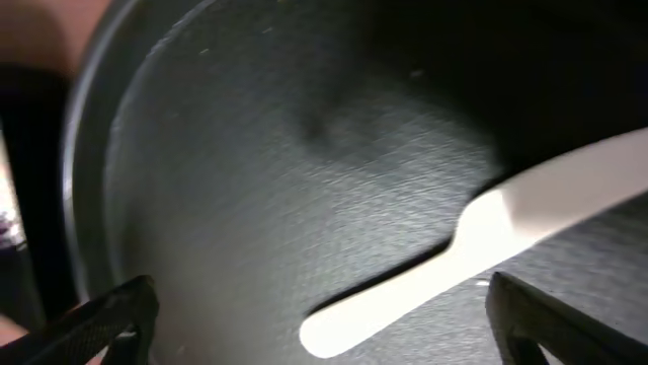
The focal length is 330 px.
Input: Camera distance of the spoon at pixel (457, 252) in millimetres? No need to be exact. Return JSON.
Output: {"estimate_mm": 129}
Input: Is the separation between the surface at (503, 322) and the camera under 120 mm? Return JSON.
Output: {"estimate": true}
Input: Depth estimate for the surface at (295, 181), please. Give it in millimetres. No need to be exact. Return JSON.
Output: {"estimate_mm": 153}
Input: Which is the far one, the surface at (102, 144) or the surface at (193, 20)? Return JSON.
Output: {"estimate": "surface at (102, 144)"}
